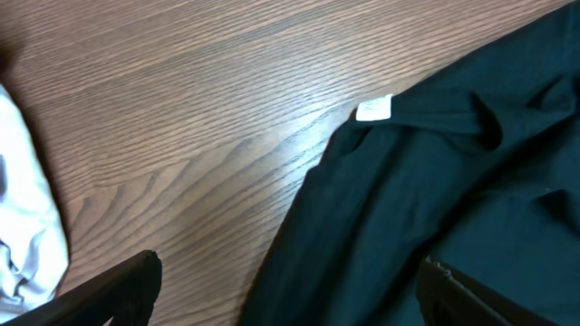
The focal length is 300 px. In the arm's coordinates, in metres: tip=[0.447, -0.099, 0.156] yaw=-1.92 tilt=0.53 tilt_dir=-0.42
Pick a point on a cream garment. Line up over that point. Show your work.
Cream garment: pixel (33, 243)
Going straight down, the gripper lands at: (281, 215)
Offset right in the picture ≈ -0.190 m
Offset up in the picture ≈ -0.020 m
Picture right, in the arm's axes = (cos(yaw), sin(yaw)) = (cos(-1.92), sin(-1.92)) = (-0.342, -0.940)
Picture up, in the arm's axes = (-sin(yaw), cos(yaw)) = (0.940, -0.342)
Move = offset right * picture right + offset up * picture up = -0.190 * (-0.342, -0.940) + (-0.020) * (0.940, -0.342) = (0.046, 0.185) m
New position = tip + move = (0.447, -0.099) + (0.046, 0.185) = (0.493, 0.086) m
Distance to move = sqrt(0.046^2 + 0.185^2) = 0.191 m
Lined up before the move (within 0.02 m)? 0.191 >= 0.02, so no
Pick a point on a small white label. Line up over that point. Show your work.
Small white label: pixel (373, 110)
Going straight down, the gripper lands at: (281, 215)
Offset right in the picture ≈ 0.076 m
Offset up in the picture ≈ 0.090 m
Picture right, in the arm's axes = (cos(yaw), sin(yaw)) = (cos(-1.92), sin(-1.92)) = (-0.342, -0.940)
Picture up, in the arm's axes = (-sin(yaw), cos(yaw)) = (0.940, -0.342)
Move = offset right * picture right + offset up * picture up = 0.076 * (-0.342, -0.940) + 0.090 * (0.940, -0.342) = (0.059, -0.102) m
New position = tip + move = (0.447, -0.099) + (0.059, -0.102) = (0.506, -0.201) m
Distance to move = sqrt(0.059^2 + (-0.102)^2) = 0.118 m
Lined up before the move (within 0.02 m)? 0.118 >= 0.02, so no
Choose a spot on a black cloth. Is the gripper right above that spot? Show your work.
Black cloth: pixel (444, 181)
Going straight down, the gripper lands at: (281, 215)
Offset right in the picture ≈ 0.143 m
Offset up in the picture ≈ 0.032 m
Picture right, in the arm's axes = (cos(yaw), sin(yaw)) = (cos(-1.92), sin(-1.92)) = (-0.342, -0.940)
Picture up, in the arm's axes = (-sin(yaw), cos(yaw)) = (0.940, -0.342)
Move = offset right * picture right + offset up * picture up = 0.143 * (-0.342, -0.940) + 0.032 * (0.940, -0.342) = (-0.019, -0.145) m
New position = tip + move = (0.447, -0.099) + (-0.019, -0.145) = (0.428, -0.244) m
Distance to move = sqrt((-0.019)^2 + (-0.145)^2) = 0.146 m
Lined up (within 0.02 m)? 0.146 >= 0.02, so no
